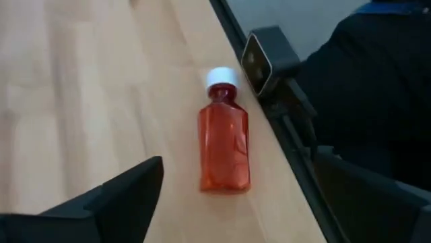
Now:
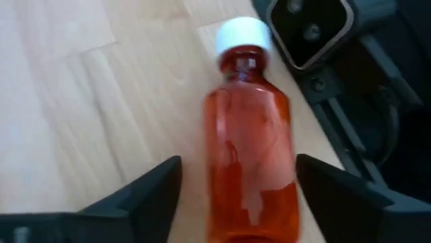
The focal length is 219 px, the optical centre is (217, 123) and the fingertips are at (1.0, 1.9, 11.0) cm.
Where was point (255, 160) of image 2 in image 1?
[225, 145]
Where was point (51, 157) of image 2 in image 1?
[111, 141]
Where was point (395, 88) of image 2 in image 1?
[303, 106]
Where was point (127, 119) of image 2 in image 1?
[154, 126]
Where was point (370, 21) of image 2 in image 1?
[283, 70]
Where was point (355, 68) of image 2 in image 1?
[285, 96]
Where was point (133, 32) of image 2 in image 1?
[161, 74]
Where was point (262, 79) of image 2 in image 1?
[233, 102]
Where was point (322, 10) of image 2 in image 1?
[261, 63]
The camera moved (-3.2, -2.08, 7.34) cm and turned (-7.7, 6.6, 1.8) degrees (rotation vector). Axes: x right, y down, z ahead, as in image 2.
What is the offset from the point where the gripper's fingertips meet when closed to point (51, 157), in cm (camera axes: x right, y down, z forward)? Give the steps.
In image 1: (111, 141)
Lens distortion: small
Without the rotation = (111, 141) rotated by (7.7, -6.6, -1.8) degrees = (78, 116)
Parallax in y = 116 - 157 = -41 px
Pixels from centre = 116 - 123 = -7 px
Depth = (focal length * move down - pixels from centre * move ahead) / parallax = (219 * (-2.08) - (-7) * 7.34) / (-41) = (-455.52 - (-51.38)) / (-41) = -404.14 / (-41) = 9.9 cm
Right of the camera = (x - centre x) * depth / focal length = (51 - 217) * 9.9 / 219 = -7.5 cm
Down from the camera = (y - centre y) * depth / focal length = (157 - 123) * 9.9 / 219 = 1.5 cm
From the fingertips = (right, down, depth) - fingertips = (-7.5, 1.5, 9.9) - (1.0, 1.9, 11.0) = (-8.5, -0.4, -1.1) cm
Is that point where the fingertips would close? no
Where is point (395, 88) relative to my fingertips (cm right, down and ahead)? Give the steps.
In image 1: (303, 106)
Lens distortion: small
Without the rotation = (303, 106) rotated by (7.7, -6.6, -1.8) degrees = (275, 75)
Parallax in x = 275 - 395 = -120 px
Pixels from centre = 275 - 217 = 58 px
Depth = (focal length * move right - pixels from centre * move ahead) / parallax = (219 * (-3.2) - 58 * 7.34) / (-120) = (-700.8 - 425.72) / (-120) = -1126.52 / (-120) = 9.4 cm
Right of the camera = (x - centre x) * depth / focal length = (395 - 217) * 9.4 / 219 = 7.6 cm
Down from the camera = (y - centre y) * depth / focal length = (88 - 123) * 9.4 / 219 = -1.5 cm
From the fingertips = (right, down, depth) - fingertips = (7.6, -1.5, 9.4) - (1.0, 1.9, 11.0) = (6.6, -3.4, -1.6) cm
Is that point where the fingertips would close? no
